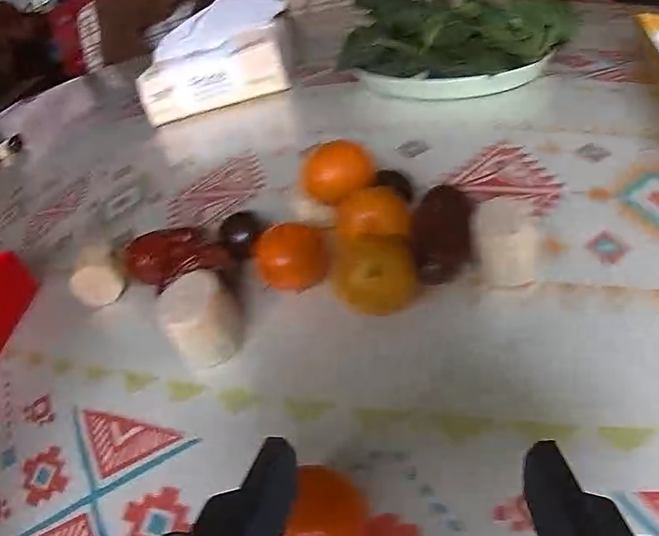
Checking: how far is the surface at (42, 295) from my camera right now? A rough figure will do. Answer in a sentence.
From the lens, the surface at (42, 295) is about 31 cm away.
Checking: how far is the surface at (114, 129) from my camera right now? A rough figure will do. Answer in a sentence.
From the lens, the surface at (114, 129) is about 52 cm away.
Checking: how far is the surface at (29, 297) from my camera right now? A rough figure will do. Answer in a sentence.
From the lens, the surface at (29, 297) is about 31 cm away.
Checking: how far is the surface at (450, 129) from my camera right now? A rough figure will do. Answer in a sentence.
From the lens, the surface at (450, 129) is about 33 cm away.
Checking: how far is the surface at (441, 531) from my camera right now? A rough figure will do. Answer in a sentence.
From the lens, the surface at (441, 531) is about 15 cm away.
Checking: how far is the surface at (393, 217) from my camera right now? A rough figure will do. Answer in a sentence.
From the lens, the surface at (393, 217) is about 23 cm away.
